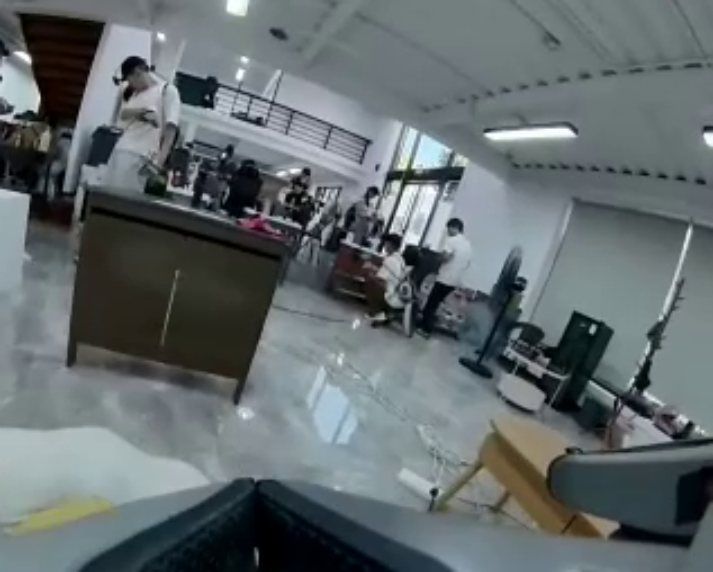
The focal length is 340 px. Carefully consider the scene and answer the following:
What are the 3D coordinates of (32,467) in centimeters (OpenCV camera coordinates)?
(-56.1, 33.3, 36.6)

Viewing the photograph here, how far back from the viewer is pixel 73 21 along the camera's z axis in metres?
2.576

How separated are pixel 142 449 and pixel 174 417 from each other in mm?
218

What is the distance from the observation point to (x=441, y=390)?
2.636 metres

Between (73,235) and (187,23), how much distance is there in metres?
2.727

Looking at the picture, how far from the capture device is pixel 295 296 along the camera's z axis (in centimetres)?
370.2

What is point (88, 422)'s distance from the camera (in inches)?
32.09

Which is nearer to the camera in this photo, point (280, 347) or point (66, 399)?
point (66, 399)

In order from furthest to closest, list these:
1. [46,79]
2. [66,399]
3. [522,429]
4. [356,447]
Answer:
[46,79] > [356,447] > [522,429] > [66,399]

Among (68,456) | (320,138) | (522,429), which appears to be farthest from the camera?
(320,138)

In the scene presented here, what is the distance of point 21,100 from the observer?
3341 mm

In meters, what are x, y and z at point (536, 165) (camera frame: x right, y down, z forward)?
(2.692, -1.743, 4.938)

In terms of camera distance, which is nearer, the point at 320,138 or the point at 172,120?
the point at 172,120

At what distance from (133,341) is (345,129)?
578.1 centimetres

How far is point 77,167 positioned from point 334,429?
4186 millimetres

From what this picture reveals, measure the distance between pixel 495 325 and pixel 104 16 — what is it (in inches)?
219.59

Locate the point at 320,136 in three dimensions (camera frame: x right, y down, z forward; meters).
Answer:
(-0.533, -2.660, 5.824)

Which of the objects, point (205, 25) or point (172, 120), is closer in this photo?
point (172, 120)

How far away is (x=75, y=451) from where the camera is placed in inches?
18.13

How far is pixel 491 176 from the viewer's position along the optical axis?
5.801m

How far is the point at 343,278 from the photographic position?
176.88 inches

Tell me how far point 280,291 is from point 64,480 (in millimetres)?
3253

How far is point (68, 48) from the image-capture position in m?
2.806
